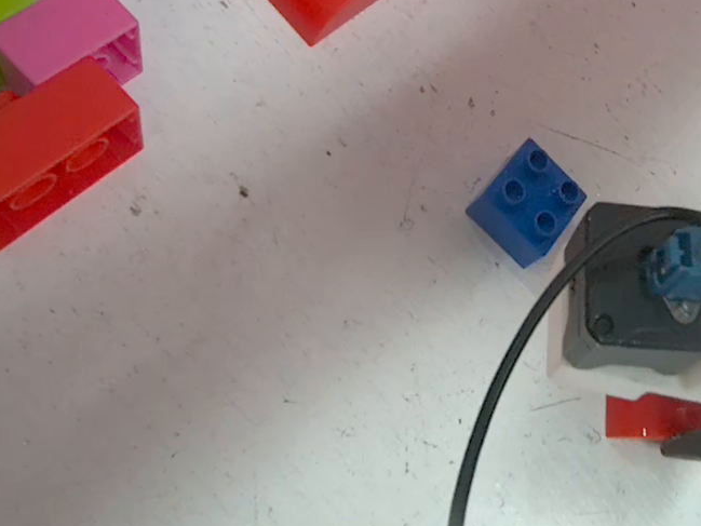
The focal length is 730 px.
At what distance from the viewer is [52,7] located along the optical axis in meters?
0.230

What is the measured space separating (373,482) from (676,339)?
4.74 inches

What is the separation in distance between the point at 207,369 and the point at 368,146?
87mm

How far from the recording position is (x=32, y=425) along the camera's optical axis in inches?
9.30

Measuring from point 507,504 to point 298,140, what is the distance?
0.138m

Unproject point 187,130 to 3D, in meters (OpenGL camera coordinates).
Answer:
(-0.050, 0.042, -0.262)

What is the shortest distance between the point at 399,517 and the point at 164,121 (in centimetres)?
14.2

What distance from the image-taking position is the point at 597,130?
0.294 metres

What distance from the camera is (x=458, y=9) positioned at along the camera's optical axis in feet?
0.961

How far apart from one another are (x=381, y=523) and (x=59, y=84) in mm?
152

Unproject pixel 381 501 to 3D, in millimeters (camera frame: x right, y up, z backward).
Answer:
(13, -70, -247)

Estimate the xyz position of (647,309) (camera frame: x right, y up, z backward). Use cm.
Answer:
(6.9, -1.1, -16.1)

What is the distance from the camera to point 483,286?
26.9 cm

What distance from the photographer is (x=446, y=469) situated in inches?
9.95

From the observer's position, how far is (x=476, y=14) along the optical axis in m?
0.293

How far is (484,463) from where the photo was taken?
25.5 centimetres

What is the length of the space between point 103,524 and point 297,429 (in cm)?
5.3

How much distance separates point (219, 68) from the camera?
0.268 metres
